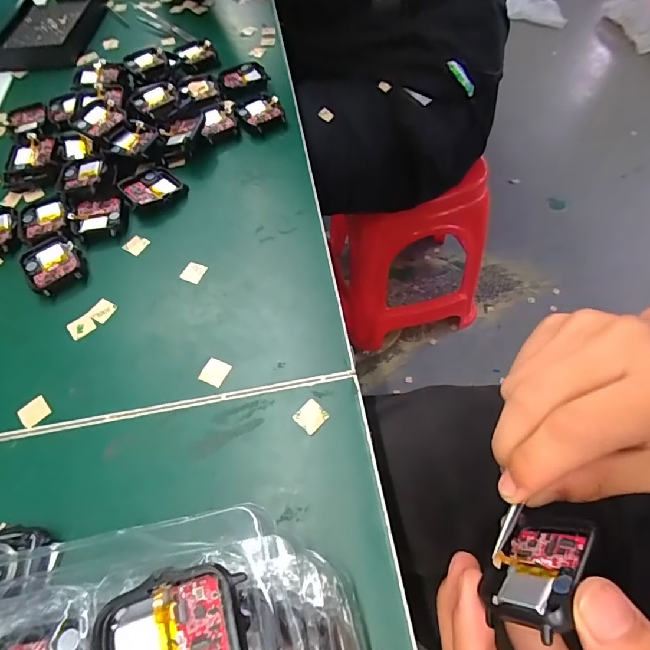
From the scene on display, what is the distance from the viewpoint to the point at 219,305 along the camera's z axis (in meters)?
0.278

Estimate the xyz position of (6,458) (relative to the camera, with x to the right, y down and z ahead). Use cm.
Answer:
(-17.8, 7.5, 23.4)

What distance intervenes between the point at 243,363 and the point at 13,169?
0.274 metres

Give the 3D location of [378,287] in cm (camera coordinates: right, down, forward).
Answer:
(11.9, -8.3, 93.2)

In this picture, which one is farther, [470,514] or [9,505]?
[470,514]

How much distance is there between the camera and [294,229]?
30.9cm

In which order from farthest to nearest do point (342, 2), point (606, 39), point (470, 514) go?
1. point (606, 39)
2. point (342, 2)
3. point (470, 514)

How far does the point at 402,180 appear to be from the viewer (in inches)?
24.09

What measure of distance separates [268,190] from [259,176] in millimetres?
21

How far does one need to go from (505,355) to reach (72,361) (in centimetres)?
99.3

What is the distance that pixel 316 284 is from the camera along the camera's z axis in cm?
28.4

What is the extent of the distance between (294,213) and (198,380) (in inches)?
5.68

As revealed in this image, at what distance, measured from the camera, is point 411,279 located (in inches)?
48.43

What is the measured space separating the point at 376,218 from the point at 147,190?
20.53 inches

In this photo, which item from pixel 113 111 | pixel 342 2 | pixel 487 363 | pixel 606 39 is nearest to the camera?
pixel 113 111

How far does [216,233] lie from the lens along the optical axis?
32.0cm

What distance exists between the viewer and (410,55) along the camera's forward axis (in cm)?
54.5

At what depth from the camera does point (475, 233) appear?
871 millimetres

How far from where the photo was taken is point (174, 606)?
129 mm

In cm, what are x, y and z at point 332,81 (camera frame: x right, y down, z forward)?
(1.0, -32.1, 55.3)

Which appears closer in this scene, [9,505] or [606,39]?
[9,505]

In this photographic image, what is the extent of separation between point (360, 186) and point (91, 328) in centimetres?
43.7

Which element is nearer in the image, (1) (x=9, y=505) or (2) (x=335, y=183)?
(1) (x=9, y=505)
